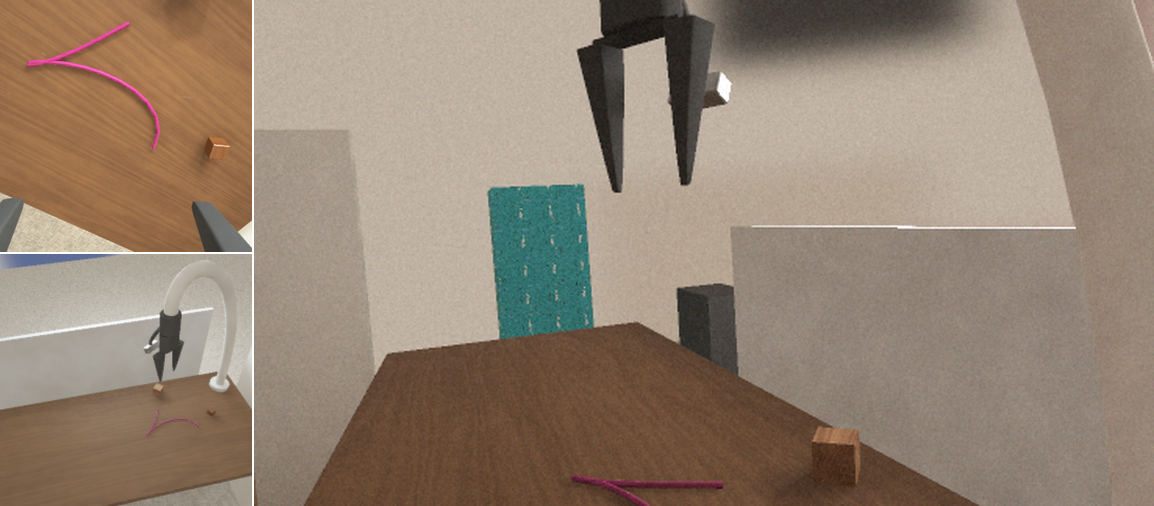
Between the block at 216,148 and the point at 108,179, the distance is 0.186 m.
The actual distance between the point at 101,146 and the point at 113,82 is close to 0.110 m.
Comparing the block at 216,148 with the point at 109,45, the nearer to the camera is the point at 109,45.
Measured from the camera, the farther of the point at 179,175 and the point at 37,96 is the point at 179,175.
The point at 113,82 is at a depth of 0.359 m.
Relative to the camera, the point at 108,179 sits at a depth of 0.437 m.
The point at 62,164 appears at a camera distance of 0.418 m.
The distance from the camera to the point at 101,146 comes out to 0.406 m.
